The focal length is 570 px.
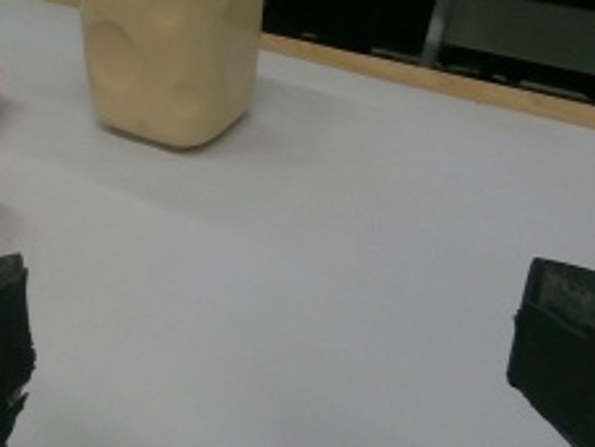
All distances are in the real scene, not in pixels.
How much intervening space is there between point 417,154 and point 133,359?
21.7 cm

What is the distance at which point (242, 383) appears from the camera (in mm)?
198

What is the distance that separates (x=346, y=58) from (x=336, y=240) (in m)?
0.303

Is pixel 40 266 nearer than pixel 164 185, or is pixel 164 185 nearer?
pixel 40 266

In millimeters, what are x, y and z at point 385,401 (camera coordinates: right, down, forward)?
(30, 62, 201)

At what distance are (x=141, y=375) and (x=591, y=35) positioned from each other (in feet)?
5.438

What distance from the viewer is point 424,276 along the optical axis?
25.9cm

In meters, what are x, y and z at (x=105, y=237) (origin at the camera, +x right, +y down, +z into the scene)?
(-0.089, 0.006, 0.253)

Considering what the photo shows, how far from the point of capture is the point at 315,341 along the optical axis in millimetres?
219

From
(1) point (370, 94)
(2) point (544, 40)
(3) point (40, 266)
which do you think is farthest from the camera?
(2) point (544, 40)

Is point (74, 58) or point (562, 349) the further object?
point (74, 58)

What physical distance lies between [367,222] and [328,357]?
93 mm

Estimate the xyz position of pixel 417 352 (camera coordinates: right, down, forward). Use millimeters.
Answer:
(45, 49, 222)

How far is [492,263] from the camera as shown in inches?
10.72

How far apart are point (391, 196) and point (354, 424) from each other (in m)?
0.146

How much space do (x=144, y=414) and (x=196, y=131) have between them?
0.567ft

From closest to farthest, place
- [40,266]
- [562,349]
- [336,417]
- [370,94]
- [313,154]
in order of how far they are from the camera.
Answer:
[562,349] < [336,417] < [40,266] < [313,154] < [370,94]

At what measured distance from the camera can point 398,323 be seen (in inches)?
9.16

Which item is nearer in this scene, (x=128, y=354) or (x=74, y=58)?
(x=128, y=354)

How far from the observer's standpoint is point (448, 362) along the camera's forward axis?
0.219 m

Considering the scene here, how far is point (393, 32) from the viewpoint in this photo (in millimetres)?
1794

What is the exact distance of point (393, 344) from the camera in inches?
8.80

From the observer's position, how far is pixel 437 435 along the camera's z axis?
0.633 feet
